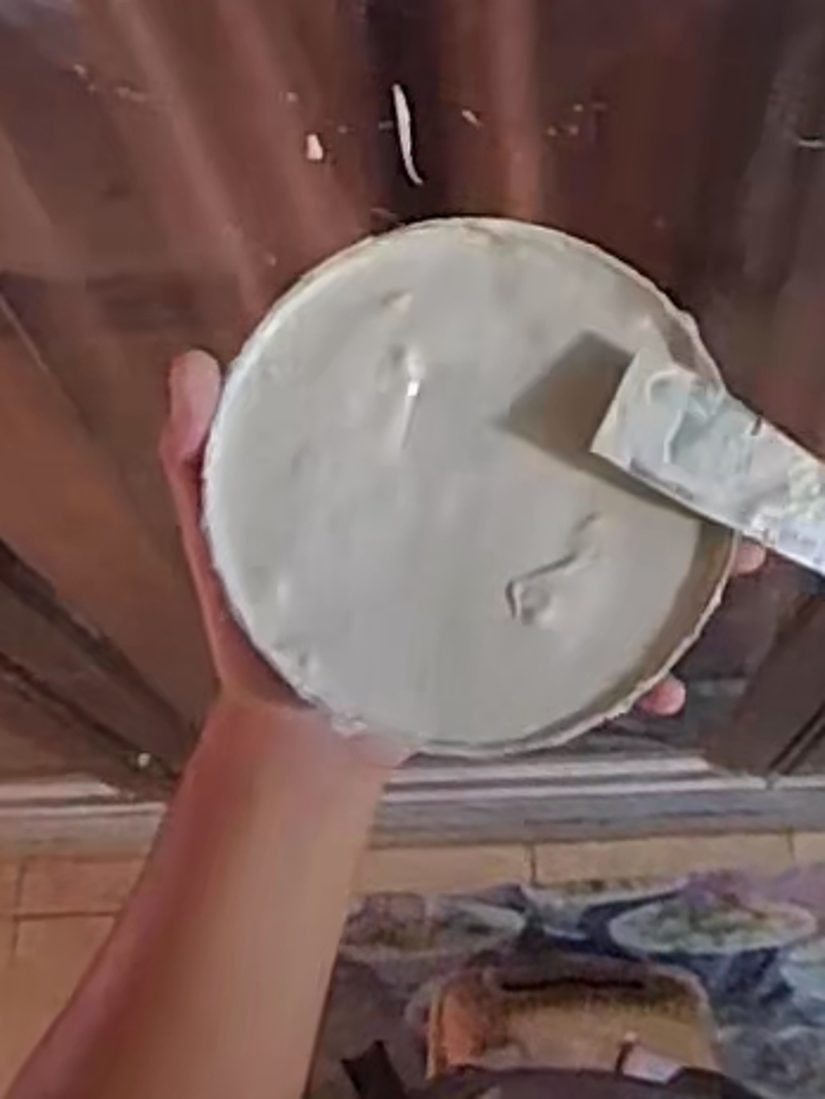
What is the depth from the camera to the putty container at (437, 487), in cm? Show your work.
Edge pixels: (469, 216), (469, 759)
Physical size across the view ≈ 15.5 cm
Apparent size = 759 - 216 = 543 px
Focal length ≈ 1370 px
Depth = focal length * physical size / apparent size = 1370 * 15.5 / 543 = 39.1 cm
